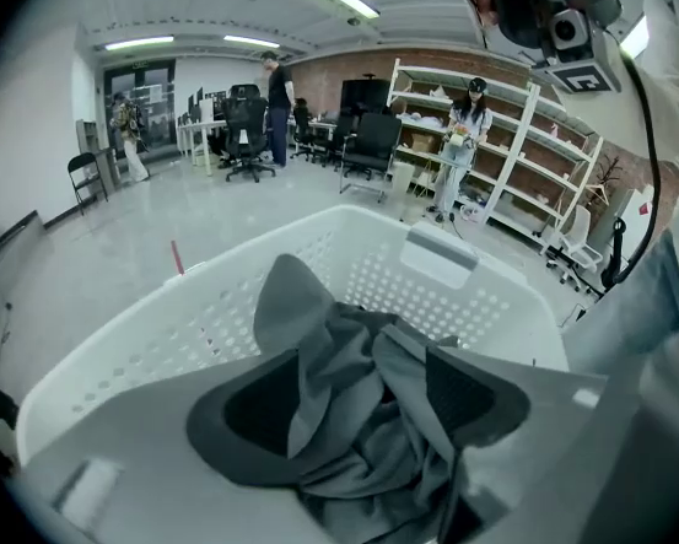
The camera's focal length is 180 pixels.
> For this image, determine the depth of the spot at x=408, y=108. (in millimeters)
2361 mm.
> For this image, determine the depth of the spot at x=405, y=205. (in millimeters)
2102 mm.
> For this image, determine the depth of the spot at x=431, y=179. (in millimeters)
2366 mm.
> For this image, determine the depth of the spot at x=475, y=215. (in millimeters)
1965 mm.
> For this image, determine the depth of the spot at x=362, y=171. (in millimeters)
3032 mm.
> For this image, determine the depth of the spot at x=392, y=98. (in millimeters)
2102 mm.
